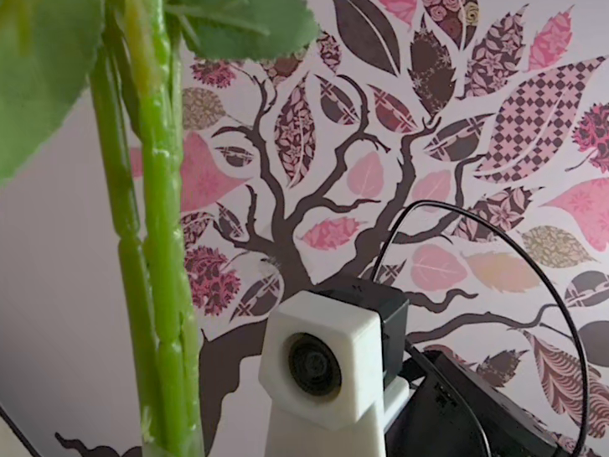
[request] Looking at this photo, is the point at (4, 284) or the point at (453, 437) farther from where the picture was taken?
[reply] the point at (4, 284)
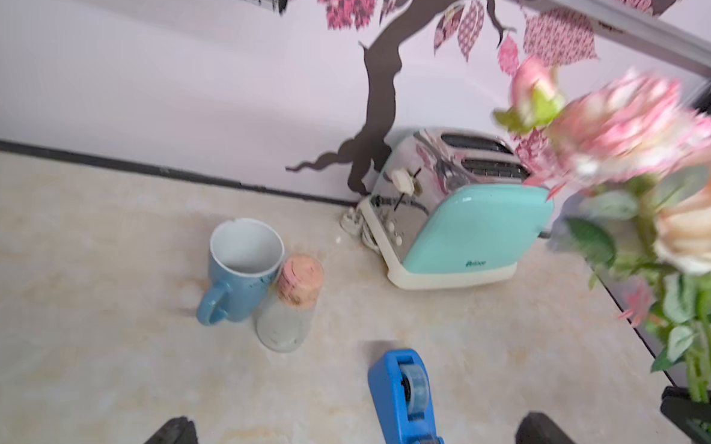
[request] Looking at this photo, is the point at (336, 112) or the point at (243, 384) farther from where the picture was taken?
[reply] the point at (336, 112)
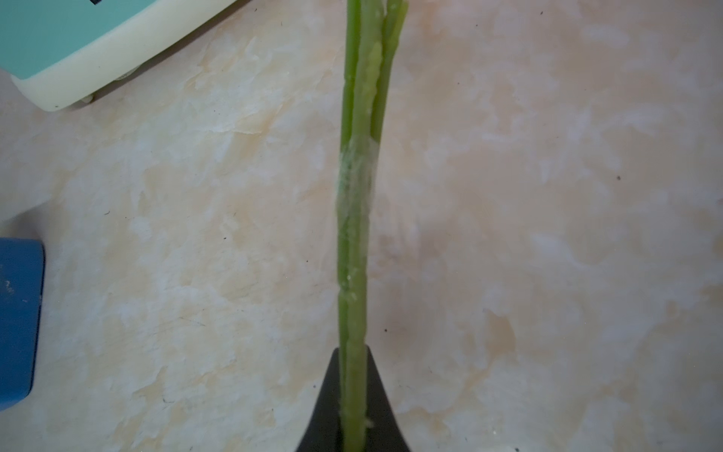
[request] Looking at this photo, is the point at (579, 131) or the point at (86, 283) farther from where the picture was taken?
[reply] the point at (86, 283)
